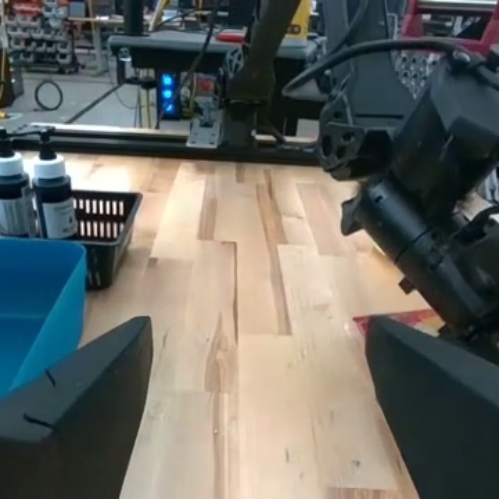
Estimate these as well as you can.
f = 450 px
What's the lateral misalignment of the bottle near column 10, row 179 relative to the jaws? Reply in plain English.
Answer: 0.200 meters to the left, approximately.
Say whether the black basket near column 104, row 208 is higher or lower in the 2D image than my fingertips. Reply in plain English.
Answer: In the 2D image, the black basket near column 104, row 208 appears higher than the fingertips.
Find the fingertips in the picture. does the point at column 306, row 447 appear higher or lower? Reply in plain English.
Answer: The point at column 306, row 447 is lower in the picture.
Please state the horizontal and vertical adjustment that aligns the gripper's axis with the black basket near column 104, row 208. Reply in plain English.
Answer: Go 0.130 meters to the left and 0.057 meters down.
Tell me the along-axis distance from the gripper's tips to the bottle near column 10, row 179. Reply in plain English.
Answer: Around 0.302 meters to go.
